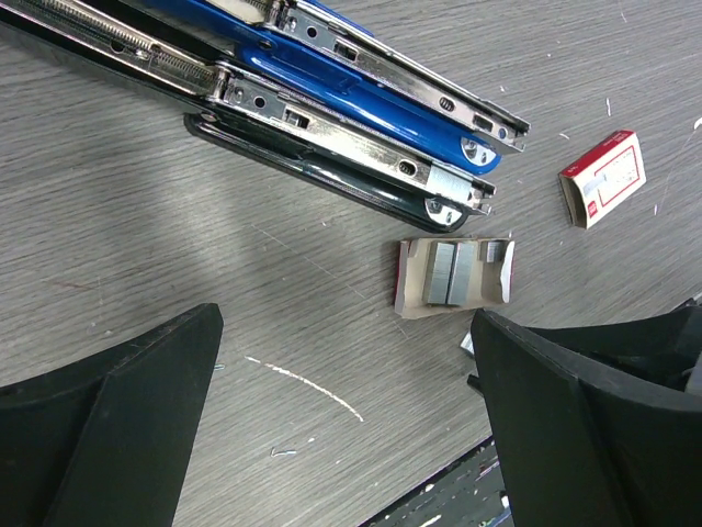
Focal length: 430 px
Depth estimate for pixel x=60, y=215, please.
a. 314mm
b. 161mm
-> b
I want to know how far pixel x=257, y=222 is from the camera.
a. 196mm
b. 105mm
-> a
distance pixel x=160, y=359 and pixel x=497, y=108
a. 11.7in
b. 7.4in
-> b
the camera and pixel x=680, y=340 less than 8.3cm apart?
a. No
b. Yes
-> a
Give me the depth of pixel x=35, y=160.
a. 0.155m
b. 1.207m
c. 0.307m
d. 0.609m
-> a
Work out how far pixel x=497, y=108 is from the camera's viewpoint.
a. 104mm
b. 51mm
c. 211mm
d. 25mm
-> c
